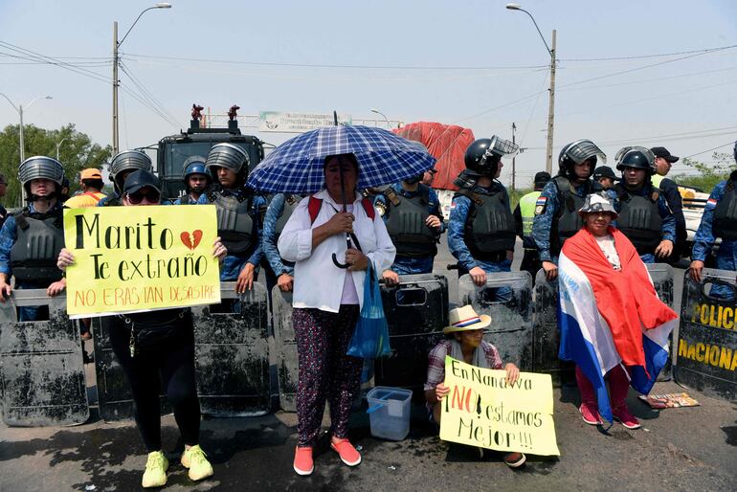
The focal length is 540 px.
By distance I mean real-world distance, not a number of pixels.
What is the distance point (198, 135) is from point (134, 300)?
31.6 feet

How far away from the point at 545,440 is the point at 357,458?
1199 millimetres

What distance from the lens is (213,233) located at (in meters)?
3.35

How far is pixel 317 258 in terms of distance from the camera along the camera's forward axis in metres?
3.18

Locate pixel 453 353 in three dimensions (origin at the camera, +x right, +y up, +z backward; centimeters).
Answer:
(59, -75, -376)

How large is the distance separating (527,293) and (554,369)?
0.78 m

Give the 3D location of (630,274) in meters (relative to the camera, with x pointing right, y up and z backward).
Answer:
(1.91, -0.21, -3.93)

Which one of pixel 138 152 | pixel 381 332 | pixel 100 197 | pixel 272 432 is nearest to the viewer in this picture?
pixel 381 332

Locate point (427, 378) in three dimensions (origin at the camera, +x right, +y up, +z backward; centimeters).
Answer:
(42, -94, -383)

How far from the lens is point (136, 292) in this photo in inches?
122

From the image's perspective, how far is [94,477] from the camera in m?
3.30

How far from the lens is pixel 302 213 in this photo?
10.6ft

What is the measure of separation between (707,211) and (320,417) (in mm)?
3722

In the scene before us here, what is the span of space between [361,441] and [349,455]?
0.37 m

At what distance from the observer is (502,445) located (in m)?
3.39

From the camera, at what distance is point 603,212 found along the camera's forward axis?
156 inches

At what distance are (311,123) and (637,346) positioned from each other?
33.9 metres

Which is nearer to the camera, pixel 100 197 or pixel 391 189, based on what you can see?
pixel 391 189

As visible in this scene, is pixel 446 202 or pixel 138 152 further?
pixel 446 202

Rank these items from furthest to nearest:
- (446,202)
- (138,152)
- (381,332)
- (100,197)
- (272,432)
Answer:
(446,202)
(100,197)
(138,152)
(272,432)
(381,332)

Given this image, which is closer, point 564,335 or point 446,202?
point 564,335

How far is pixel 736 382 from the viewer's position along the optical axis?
172 inches

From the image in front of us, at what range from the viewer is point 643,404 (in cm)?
435
